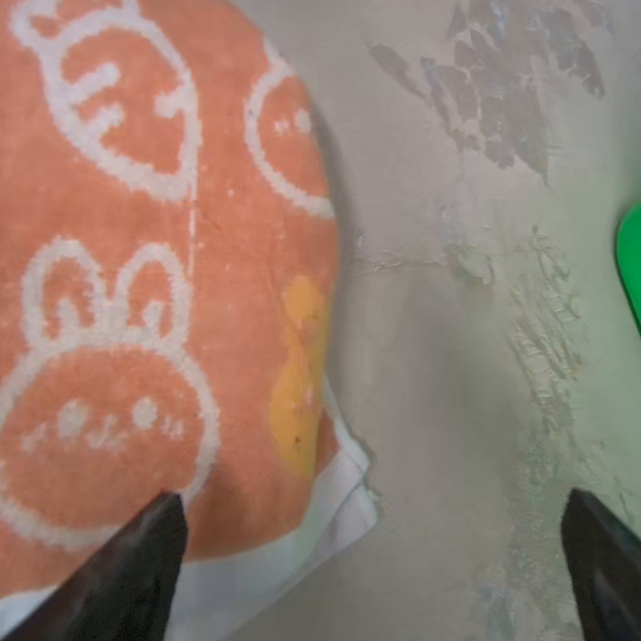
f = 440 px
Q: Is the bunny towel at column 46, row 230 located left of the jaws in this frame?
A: Yep
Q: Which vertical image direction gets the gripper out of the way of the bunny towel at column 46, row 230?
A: Down
